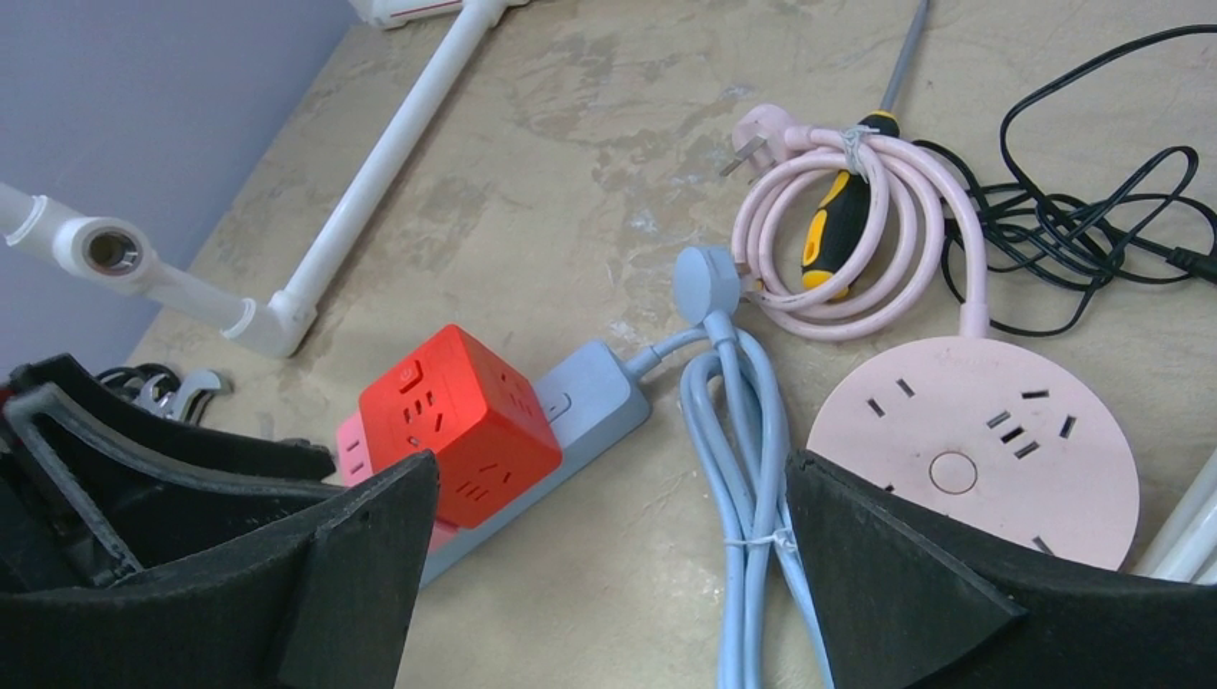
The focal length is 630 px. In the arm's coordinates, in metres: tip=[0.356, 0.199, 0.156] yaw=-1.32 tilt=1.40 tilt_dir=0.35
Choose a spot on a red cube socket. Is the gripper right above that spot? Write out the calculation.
Red cube socket: pixel (449, 405)
Going straight down, the gripper lands at: (755, 567)
Offset right in the picture ≈ -0.099 m
Offset up in the picture ≈ 0.060 m
Picture right, in the arm's axes = (cos(yaw), sin(yaw)) = (cos(-1.32), sin(-1.32)) = (0.248, -0.969)
Picture up, in the arm's axes = (-sin(yaw), cos(yaw)) = (0.969, 0.248)
Move = offset right × picture right + offset up × picture up = -0.099 × (0.248, -0.969) + 0.060 × (0.969, 0.248) = (0.034, 0.111) m
Target = tip + move = (0.356, 0.199) + (0.034, 0.111) = (0.390, 0.310) m
Length of the move = √(0.034² + 0.111²) = 0.116 m
Lined up (within 0.02 m)? 0.116 ≥ 0.02, so no
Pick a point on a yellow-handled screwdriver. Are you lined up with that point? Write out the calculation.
Yellow-handled screwdriver: pixel (838, 221)
Going straight down, the gripper lands at: (755, 567)
Offset right in the picture ≈ 0.060 m
Offset up in the picture ≈ 0.140 m
Picture right, in the arm's axes = (cos(yaw), sin(yaw)) = (cos(-1.32), sin(-1.32)) = (0.248, -0.969)
Picture up, in the arm's axes = (-sin(yaw), cos(yaw)) = (0.969, 0.248)
Move = offset right × picture right + offset up × picture up = 0.060 × (0.248, -0.969) + 0.140 × (0.969, 0.248) = (0.151, -0.023) m
Target = tip + move = (0.356, 0.199) + (0.151, -0.023) = (0.507, 0.176) m
Length of the move = √(0.151² + (-0.023)²) = 0.153 m
Lined up (within 0.02 m)? 0.153 ≥ 0.02, so no
